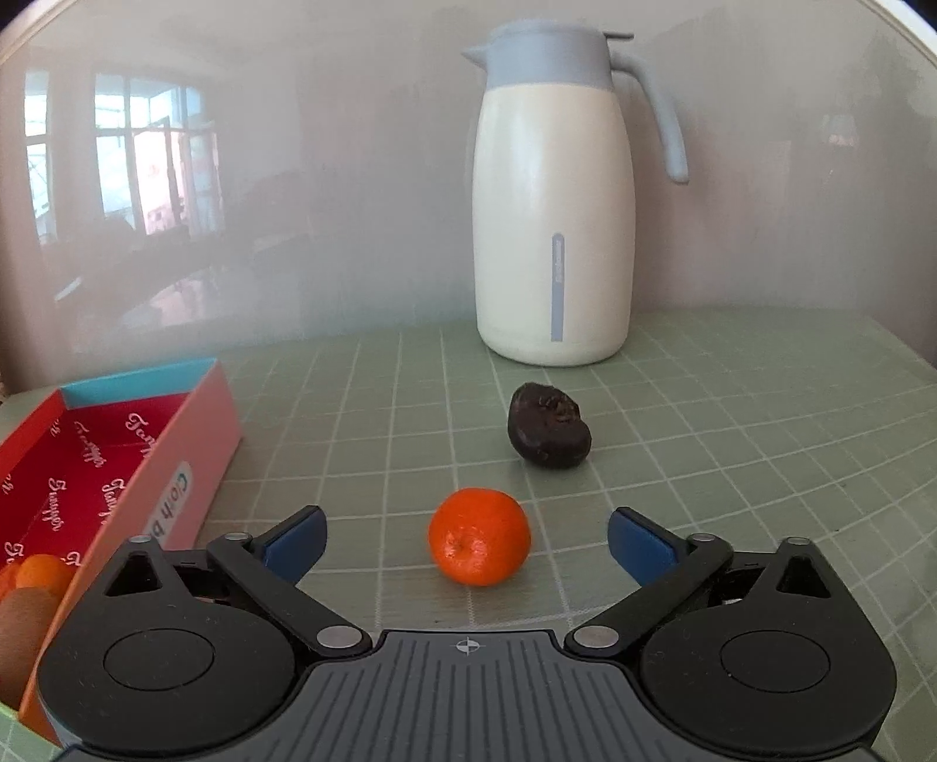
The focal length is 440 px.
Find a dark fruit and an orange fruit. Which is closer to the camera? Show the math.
Dark fruit: at (548, 432), depth ≈ 22.4 cm
Orange fruit: at (479, 533), depth ≈ 15.7 cm
Comparison: 15.7 < 22.4
Answer: orange fruit
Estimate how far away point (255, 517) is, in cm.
20.8
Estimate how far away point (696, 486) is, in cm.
20.9
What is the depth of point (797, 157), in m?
0.355
